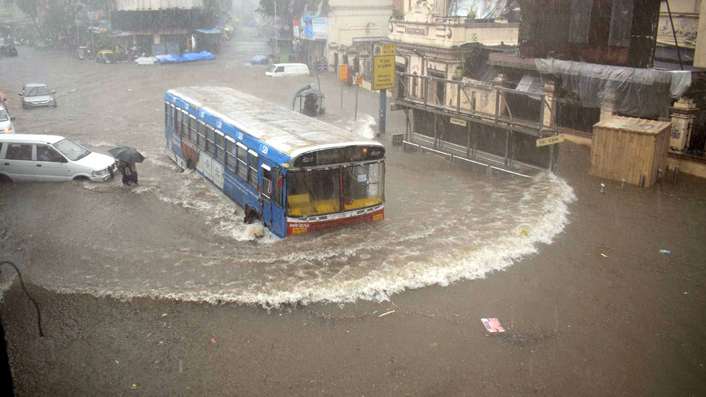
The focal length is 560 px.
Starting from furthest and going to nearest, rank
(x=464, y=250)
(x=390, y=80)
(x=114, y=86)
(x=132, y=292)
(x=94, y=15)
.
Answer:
(x=94, y=15)
(x=114, y=86)
(x=390, y=80)
(x=464, y=250)
(x=132, y=292)

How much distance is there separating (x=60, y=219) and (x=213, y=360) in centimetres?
773

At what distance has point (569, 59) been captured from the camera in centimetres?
2330

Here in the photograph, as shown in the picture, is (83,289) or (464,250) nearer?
(83,289)

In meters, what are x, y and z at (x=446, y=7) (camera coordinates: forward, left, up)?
(33.97, -5.72, 11.67)

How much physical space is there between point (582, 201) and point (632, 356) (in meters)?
7.71

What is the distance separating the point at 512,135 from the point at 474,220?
509 centimetres

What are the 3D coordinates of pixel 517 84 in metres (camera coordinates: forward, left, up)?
(25.12, -7.43, 5.14)

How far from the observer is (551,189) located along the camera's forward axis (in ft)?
52.4

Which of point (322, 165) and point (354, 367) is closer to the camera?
point (354, 367)

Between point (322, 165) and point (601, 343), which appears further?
point (322, 165)

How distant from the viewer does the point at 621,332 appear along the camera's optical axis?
28.8ft

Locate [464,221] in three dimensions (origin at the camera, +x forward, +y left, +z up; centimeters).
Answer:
(1382, -278, -56)

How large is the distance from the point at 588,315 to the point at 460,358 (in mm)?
2685

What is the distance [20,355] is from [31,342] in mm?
397

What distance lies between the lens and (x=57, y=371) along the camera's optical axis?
7.59 meters

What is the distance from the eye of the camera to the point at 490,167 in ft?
59.9

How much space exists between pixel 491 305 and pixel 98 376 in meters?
6.28

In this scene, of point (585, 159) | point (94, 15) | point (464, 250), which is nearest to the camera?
point (464, 250)

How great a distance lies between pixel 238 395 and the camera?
7.23 meters

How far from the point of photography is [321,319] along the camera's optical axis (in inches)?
361

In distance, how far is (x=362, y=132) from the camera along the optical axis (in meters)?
26.0

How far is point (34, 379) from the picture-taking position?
7.40m
